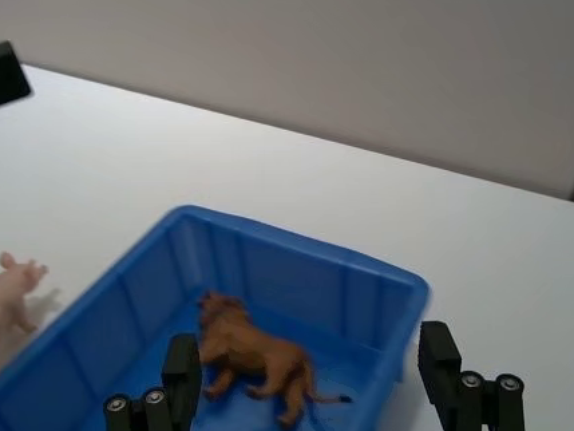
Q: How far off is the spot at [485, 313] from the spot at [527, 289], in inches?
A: 1.7 in
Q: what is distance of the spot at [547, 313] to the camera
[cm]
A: Looks like 36.7 cm.
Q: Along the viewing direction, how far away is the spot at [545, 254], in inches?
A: The spot at [545, 254] sits about 16.1 in away.
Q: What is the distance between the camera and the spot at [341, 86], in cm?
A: I'd estimate 52.0 cm.
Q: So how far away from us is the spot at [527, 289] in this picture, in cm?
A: Close to 38.3 cm.
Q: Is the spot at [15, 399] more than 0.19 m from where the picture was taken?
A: yes
